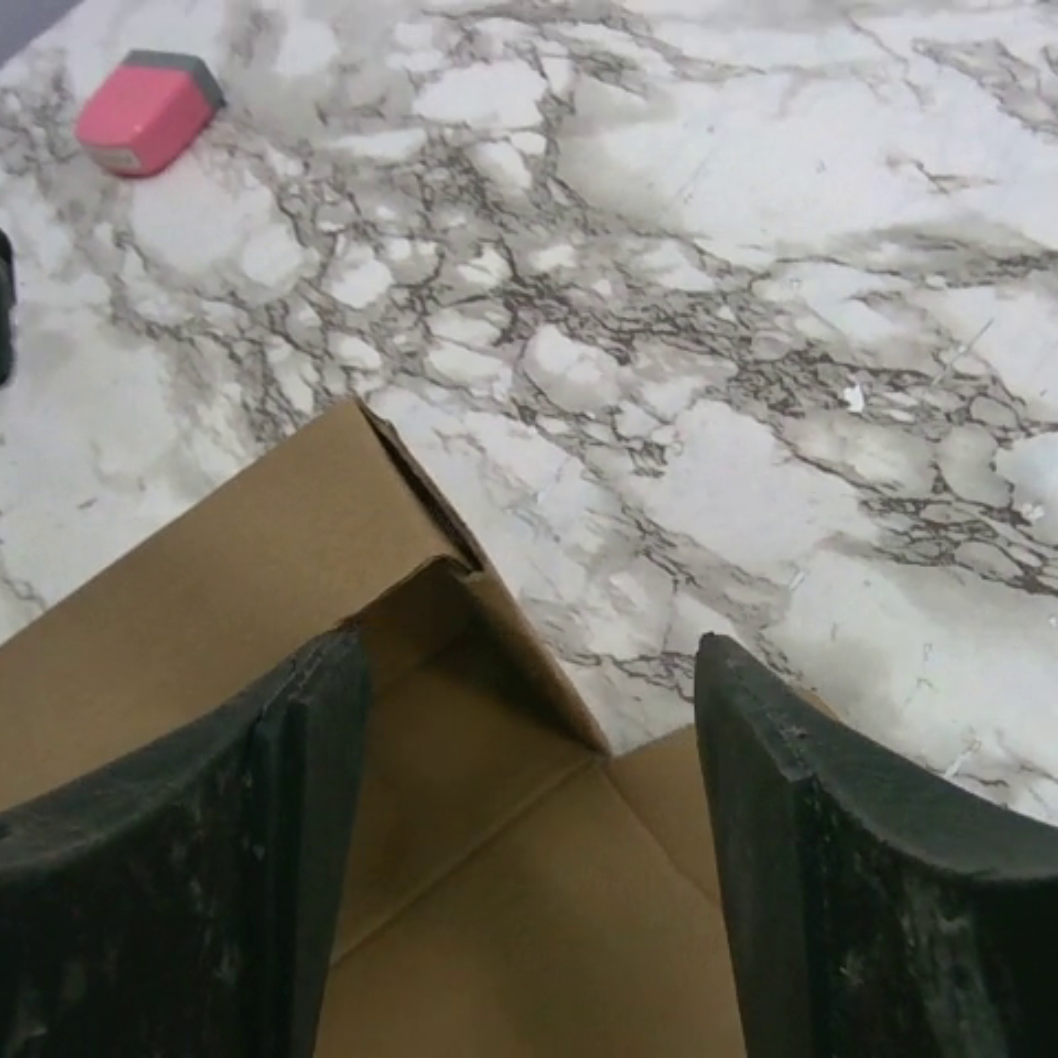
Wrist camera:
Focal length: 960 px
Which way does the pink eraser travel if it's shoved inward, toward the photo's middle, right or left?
Right.

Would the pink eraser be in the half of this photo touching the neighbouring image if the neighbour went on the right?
No.

